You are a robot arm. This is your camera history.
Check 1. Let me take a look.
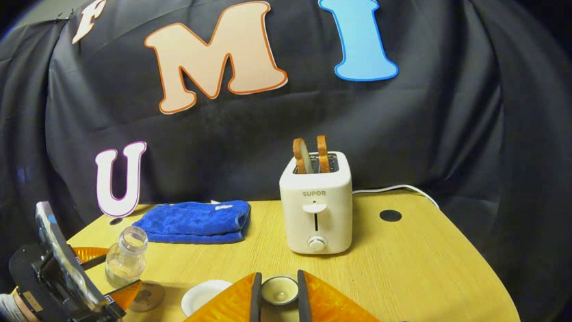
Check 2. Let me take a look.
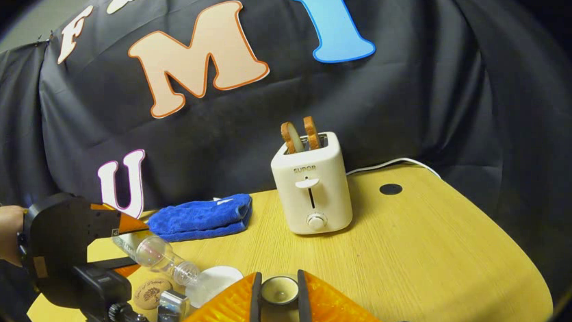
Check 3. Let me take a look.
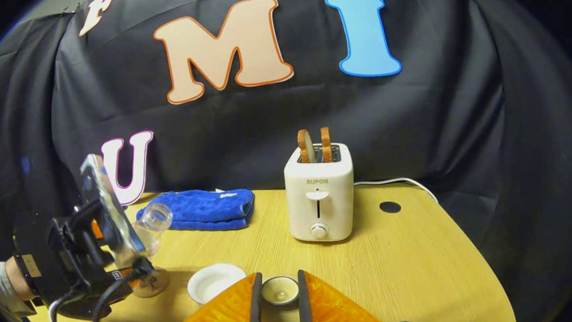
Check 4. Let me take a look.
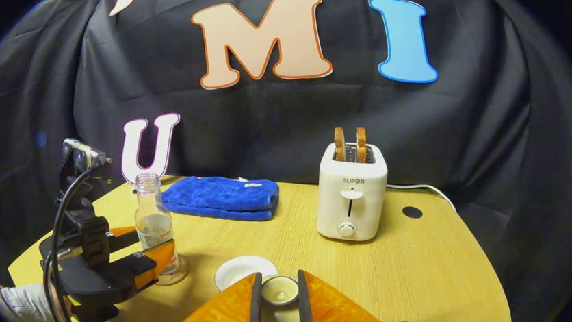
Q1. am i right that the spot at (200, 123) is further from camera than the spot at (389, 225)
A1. yes

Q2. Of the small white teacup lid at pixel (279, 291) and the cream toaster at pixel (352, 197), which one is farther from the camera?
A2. the cream toaster

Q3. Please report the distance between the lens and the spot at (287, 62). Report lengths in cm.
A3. 54.4 cm

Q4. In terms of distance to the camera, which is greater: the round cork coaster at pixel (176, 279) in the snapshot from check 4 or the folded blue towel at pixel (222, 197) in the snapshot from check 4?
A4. the folded blue towel

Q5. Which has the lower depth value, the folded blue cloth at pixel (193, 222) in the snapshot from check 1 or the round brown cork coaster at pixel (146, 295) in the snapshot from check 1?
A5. the round brown cork coaster

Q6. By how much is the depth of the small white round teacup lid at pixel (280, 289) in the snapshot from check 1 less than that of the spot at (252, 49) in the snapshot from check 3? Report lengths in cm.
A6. 40.4 cm

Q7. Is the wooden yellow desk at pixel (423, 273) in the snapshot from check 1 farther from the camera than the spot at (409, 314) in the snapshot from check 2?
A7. yes

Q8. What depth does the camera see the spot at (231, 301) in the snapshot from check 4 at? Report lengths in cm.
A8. 9.4 cm

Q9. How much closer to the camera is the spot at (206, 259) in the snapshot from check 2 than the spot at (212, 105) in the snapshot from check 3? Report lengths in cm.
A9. 23.1 cm

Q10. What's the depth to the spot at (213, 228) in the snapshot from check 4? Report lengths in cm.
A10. 45.6 cm

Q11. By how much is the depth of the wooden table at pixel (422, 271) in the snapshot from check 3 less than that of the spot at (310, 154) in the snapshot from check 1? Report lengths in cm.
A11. 25.6 cm

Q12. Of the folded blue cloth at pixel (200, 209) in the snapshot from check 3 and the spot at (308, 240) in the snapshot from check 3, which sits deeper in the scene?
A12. the folded blue cloth at pixel (200, 209) in the snapshot from check 3

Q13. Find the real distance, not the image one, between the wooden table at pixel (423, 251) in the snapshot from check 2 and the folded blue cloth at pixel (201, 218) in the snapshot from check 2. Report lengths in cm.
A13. 50.1 cm

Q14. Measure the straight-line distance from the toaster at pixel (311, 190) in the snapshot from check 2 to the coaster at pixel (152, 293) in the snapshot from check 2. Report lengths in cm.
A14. 35.4 cm

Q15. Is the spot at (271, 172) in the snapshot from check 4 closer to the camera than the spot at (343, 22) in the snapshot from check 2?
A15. no

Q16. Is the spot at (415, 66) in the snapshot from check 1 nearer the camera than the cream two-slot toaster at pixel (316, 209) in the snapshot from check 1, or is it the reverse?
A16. the cream two-slot toaster at pixel (316, 209) in the snapshot from check 1

